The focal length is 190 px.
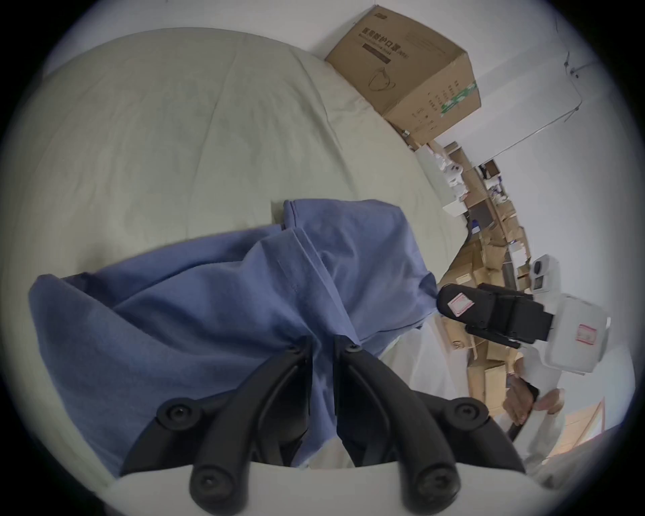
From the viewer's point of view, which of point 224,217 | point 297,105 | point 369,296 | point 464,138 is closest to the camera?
point 224,217

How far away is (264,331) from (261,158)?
6.97 inches

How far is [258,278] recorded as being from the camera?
0.122 m

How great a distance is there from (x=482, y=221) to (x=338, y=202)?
8.150 feet

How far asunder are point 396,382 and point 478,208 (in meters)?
2.539

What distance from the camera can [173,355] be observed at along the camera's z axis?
8.9cm

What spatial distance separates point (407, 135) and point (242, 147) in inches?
35.64

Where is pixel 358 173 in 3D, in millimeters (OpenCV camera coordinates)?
(58, -139, 290)

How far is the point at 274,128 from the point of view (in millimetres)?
216

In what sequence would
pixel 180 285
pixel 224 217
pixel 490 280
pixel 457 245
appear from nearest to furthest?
pixel 180 285
pixel 224 217
pixel 457 245
pixel 490 280

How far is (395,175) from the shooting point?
395 millimetres

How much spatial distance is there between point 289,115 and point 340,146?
101 millimetres

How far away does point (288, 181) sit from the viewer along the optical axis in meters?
0.198

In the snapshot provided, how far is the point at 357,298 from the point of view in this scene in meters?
0.182

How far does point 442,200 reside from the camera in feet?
1.971

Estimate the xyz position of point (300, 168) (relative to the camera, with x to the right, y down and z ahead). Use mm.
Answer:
(-27, -111, 217)

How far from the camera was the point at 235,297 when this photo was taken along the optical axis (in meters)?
0.114

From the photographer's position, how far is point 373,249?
0.201 m

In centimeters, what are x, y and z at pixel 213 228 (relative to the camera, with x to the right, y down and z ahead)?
(-8.8, -2.4, 13.6)

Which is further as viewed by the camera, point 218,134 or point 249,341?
point 218,134

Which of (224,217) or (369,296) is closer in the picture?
(224,217)

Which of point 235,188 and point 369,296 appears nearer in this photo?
point 235,188

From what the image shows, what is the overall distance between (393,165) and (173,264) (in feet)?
1.586
